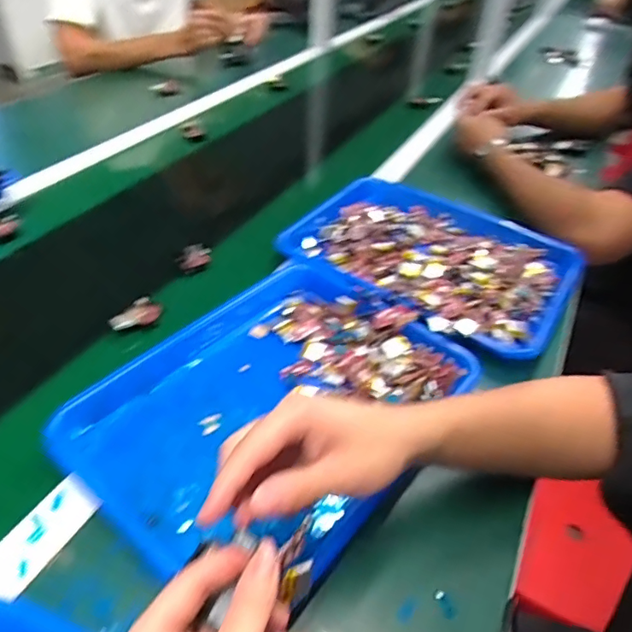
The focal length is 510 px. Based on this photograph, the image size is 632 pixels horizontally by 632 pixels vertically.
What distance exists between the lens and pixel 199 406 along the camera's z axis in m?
0.464

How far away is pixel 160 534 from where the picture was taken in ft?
1.222

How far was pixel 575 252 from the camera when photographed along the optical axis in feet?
2.134

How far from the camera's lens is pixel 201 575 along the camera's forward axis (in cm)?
25.9

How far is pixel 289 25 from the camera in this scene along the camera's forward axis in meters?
1.268

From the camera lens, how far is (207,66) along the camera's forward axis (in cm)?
115.3

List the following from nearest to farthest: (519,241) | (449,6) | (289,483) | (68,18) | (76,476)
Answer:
1. (289,483)
2. (76,476)
3. (519,241)
4. (68,18)
5. (449,6)

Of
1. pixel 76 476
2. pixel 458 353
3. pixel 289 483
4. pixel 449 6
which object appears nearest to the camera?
pixel 289 483

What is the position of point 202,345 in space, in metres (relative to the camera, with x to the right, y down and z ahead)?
(-0.114, 0.030, 0.515)

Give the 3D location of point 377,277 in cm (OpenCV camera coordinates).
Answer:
(7.3, -4.6, 60.2)

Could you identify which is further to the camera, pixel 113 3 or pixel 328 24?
pixel 328 24

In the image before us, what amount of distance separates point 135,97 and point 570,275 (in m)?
0.896

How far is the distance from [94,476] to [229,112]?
971 mm

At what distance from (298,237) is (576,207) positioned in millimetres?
352

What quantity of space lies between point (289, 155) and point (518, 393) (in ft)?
4.202

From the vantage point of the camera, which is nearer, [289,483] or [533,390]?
[289,483]

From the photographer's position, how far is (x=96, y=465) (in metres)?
0.395

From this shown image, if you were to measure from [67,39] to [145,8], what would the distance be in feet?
0.780

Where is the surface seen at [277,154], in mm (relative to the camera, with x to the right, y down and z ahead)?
(-112, -478, 1513)

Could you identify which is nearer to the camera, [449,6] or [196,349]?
[196,349]

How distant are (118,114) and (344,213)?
65.7cm

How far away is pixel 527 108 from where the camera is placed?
0.903m

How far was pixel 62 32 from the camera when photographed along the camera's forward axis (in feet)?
3.532
